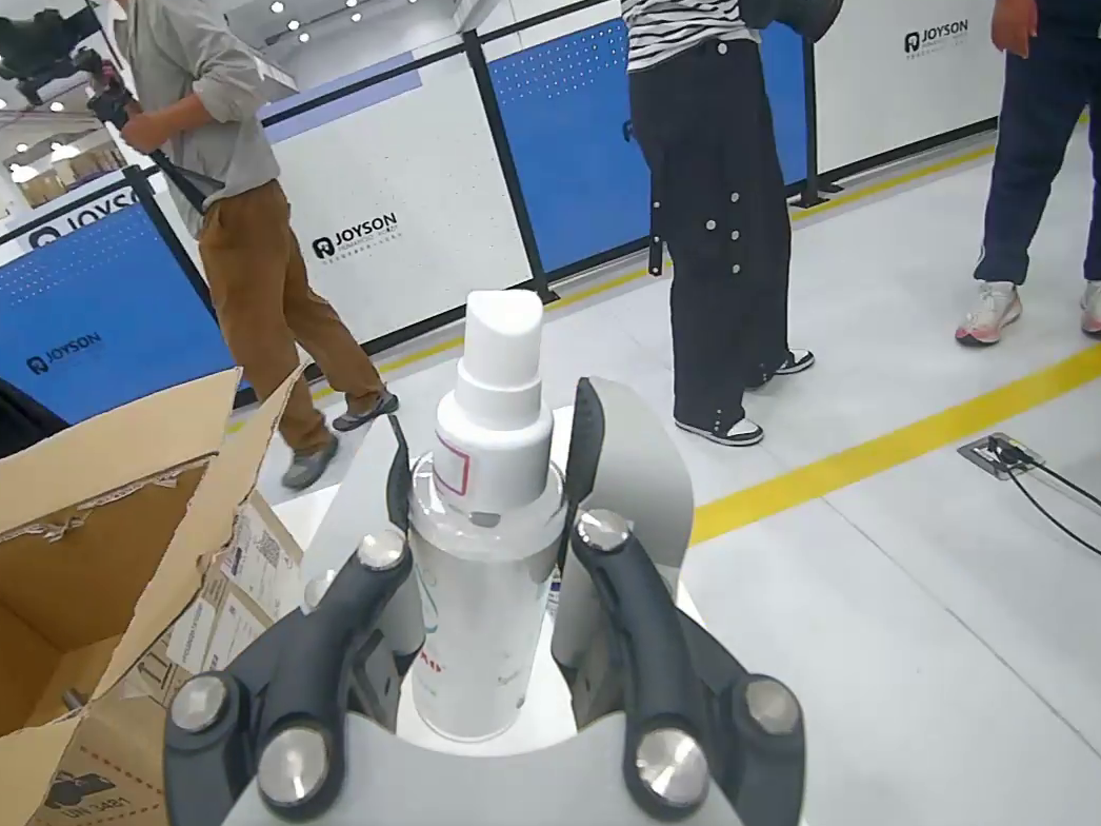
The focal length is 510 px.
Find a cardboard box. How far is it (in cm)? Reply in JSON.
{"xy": [104, 534], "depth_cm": 43.3}
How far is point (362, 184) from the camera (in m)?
2.294
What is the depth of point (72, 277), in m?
2.134
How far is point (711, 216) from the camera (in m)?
1.032
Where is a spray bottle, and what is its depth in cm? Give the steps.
Location: (487, 503)
Opposite edges: (411, 515), (563, 515)
Size in pixels = 563 - 411 = 152 px
True size ≈ 3.2 cm
Depth = focal length × true size / size in pixels = 510 × 3.2 / 152 = 10.7 cm
